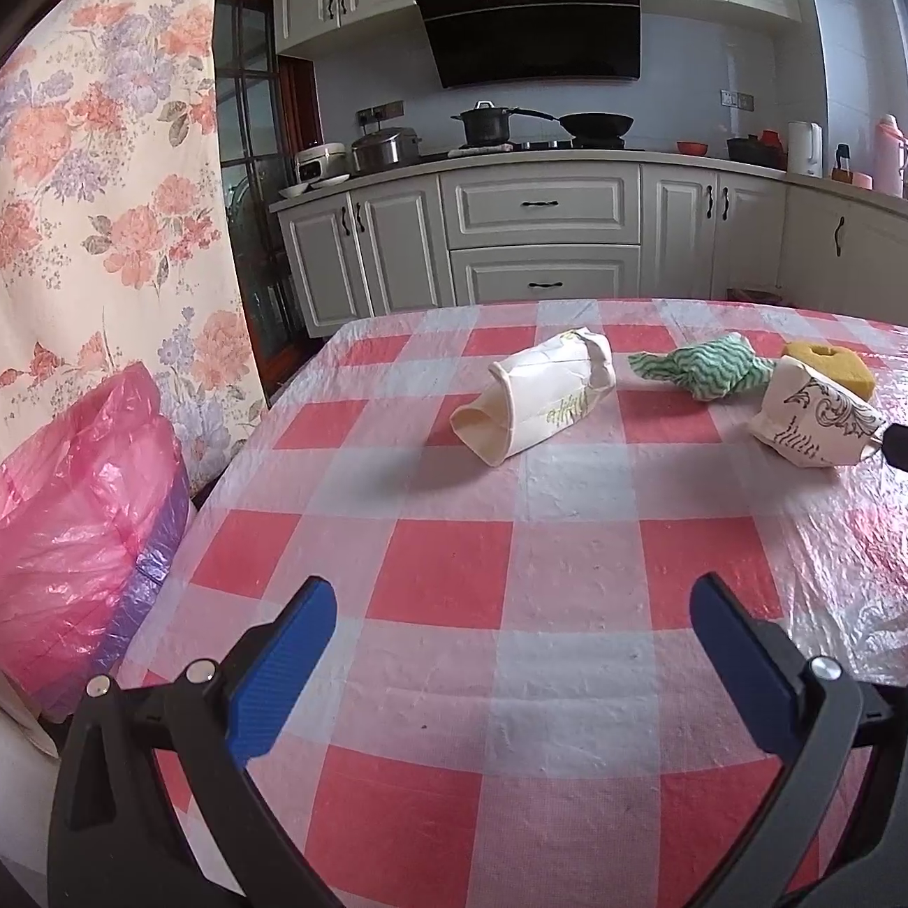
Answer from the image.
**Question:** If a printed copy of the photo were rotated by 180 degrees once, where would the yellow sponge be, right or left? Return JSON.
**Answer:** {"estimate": "left"}

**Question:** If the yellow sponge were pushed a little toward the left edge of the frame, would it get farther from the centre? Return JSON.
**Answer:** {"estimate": "no"}

